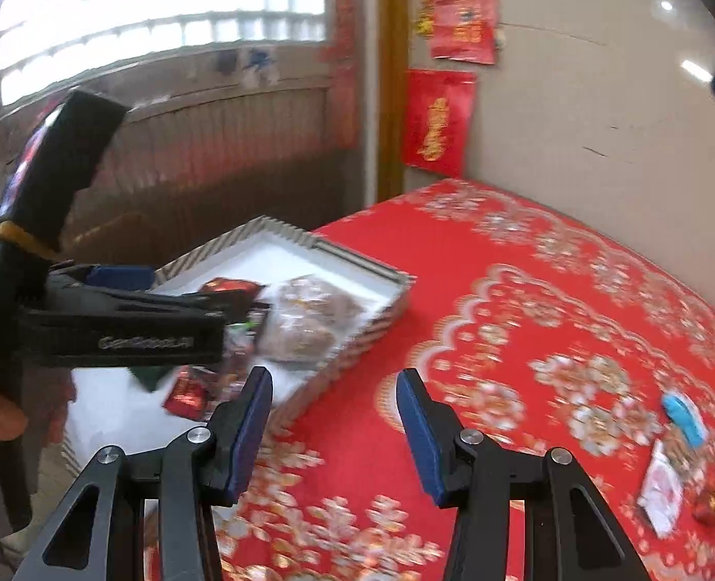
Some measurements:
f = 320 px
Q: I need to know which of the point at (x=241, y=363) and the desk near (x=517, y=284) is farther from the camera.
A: the desk near (x=517, y=284)
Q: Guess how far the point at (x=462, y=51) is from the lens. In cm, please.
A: approx. 53.2 cm
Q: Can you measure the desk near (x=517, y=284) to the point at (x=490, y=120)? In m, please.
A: approx. 0.449 m
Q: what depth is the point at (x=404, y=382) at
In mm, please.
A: approx. 112 mm
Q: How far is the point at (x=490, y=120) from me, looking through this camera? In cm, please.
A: approx. 59.1 cm
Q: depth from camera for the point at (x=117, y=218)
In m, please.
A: approx. 0.393 m
